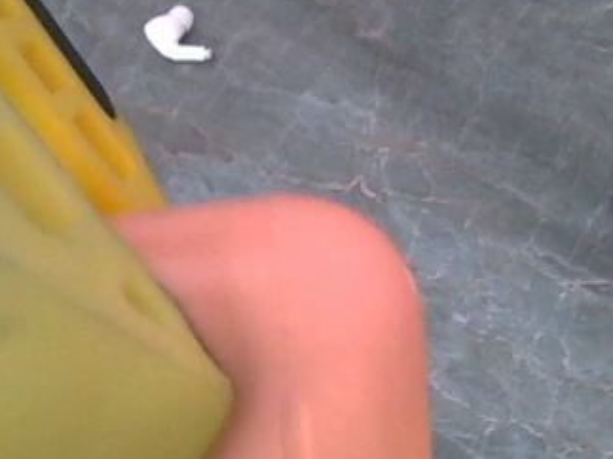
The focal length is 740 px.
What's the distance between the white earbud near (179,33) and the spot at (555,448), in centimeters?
22.7

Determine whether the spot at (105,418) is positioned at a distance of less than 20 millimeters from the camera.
Nope.

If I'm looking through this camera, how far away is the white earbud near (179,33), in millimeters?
330

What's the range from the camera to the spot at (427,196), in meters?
0.292

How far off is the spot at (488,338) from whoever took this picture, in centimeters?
27.2

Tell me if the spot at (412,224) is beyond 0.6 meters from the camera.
Nope.

